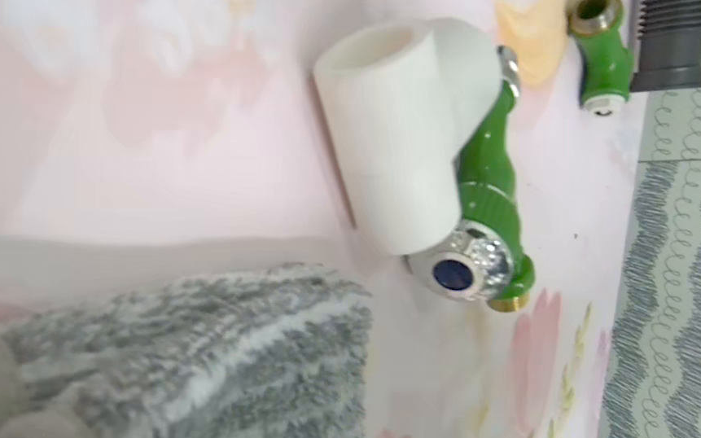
depth to point (455, 274) (millimetres) ... 228
3D distance between point (82, 12) and point (147, 234) (millimetres) ... 48
viewer distance to point (247, 269) (millimetres) ... 161
point (672, 199) depth beyond point (147, 234) (millimetres) ... 562
nearer the camera, point (422, 204) or point (242, 287) ... point (242, 287)
point (82, 12) depth estimate (millimetres) ... 113
point (422, 204) / point (672, 199) distance (millimetres) ... 599
